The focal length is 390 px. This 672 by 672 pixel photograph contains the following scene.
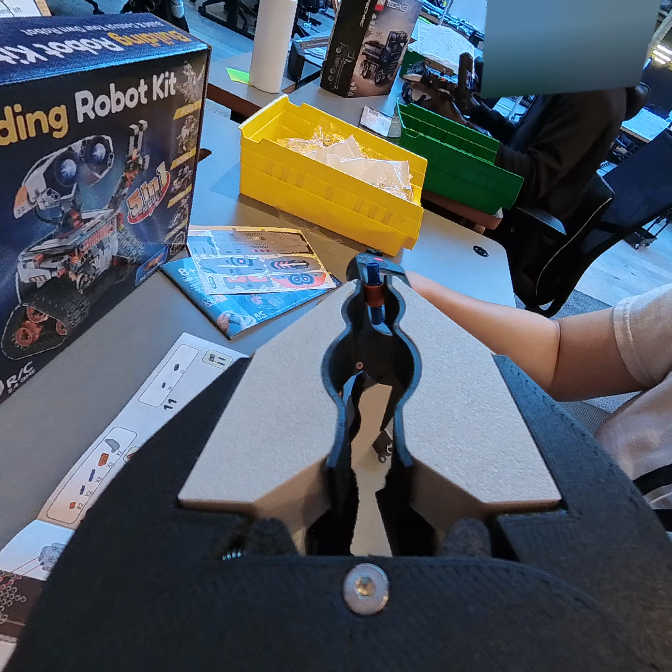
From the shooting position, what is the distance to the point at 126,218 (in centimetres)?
34.8

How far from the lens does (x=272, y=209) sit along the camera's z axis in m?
0.615

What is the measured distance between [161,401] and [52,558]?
12.5 cm

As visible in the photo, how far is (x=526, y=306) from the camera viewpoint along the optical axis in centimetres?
138.9

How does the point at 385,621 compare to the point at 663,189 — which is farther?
the point at 663,189

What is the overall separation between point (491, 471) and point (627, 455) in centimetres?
38.6

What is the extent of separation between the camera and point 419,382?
0.285 ft

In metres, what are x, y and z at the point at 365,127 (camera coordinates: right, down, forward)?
(0.083, -0.521, 0.938)

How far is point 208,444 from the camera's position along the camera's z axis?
7.8 centimetres

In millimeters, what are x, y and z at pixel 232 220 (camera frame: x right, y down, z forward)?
(-138, -165, 563)

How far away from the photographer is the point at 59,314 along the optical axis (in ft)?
1.092

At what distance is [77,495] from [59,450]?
0.043 meters

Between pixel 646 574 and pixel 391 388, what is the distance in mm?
263

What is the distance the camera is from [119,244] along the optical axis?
1.174 feet

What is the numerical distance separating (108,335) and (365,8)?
100.3cm

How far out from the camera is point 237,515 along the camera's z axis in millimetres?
67

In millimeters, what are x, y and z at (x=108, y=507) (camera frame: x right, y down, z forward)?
(-36, 28, 70)

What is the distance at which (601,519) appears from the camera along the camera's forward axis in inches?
2.29

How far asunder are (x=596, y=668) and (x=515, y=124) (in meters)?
1.440
